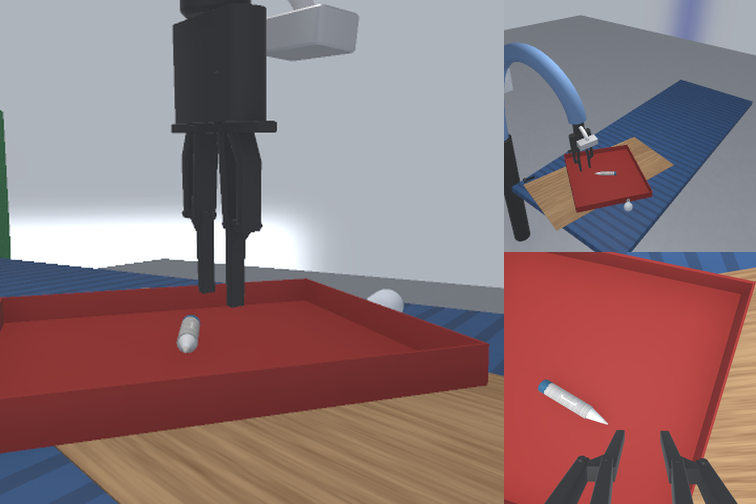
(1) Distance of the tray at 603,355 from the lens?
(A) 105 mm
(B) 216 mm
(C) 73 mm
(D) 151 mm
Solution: (B) 216 mm
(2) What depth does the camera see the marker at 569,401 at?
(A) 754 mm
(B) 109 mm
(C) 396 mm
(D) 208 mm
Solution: (D) 208 mm
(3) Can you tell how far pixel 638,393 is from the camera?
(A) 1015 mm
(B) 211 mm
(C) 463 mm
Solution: (B) 211 mm
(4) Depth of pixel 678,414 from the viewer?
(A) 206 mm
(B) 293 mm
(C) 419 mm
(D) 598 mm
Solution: (A) 206 mm
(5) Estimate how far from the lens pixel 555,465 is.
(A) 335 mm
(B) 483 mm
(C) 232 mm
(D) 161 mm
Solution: (C) 232 mm
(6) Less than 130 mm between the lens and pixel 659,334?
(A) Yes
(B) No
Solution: (B) No
